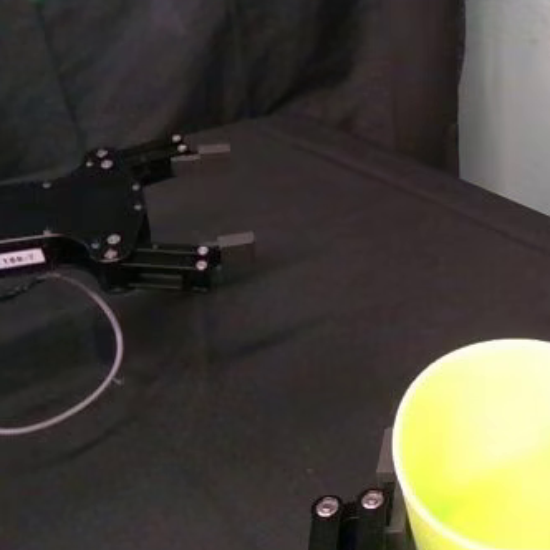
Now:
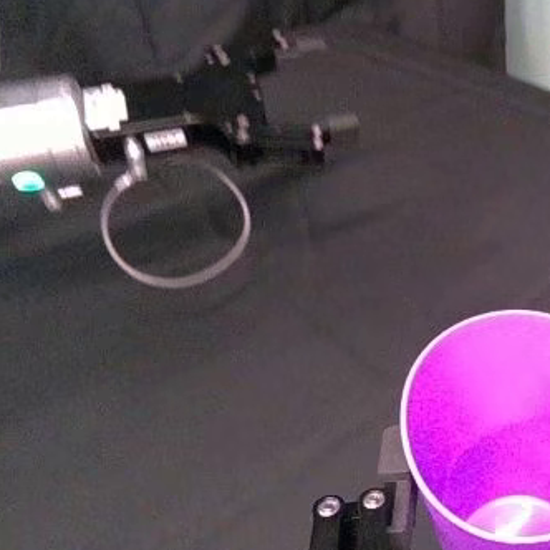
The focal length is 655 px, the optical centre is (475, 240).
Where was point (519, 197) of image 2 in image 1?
[454, 317]
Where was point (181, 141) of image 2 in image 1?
[38, 260]
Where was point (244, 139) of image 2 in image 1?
[112, 260]
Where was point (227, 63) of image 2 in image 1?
[110, 170]
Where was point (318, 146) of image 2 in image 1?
[202, 267]
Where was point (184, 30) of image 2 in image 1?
[114, 120]
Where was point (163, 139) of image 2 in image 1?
[14, 257]
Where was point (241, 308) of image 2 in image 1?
[104, 455]
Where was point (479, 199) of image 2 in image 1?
[409, 318]
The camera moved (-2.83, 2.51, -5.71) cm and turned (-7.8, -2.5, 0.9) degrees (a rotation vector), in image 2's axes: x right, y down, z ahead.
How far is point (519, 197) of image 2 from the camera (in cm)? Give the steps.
Match in image 1: (454, 317)
Lens distortion: small
Without the rotation = (454, 317) rotated by (7.8, 2.5, -0.9) degrees = (483, 228)
Parallax in x = 483 − 519 = -36 px
Pixels from centre = 483 − 475 = 8 px
Depth = (focal length × move right − pixels from centre × move ahead) / parallax = (655 × (-2.83) − 8 × (-5.71)) / (-36) = (-1853.65 − (-45.68)) / (-36) = -1807.97 / (-36) = 50.2 cm
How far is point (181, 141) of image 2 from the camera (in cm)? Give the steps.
Match in image 1: (38, 260)
Lens distortion: too large to triangulate
Depth by eye ≈ 38.2 cm
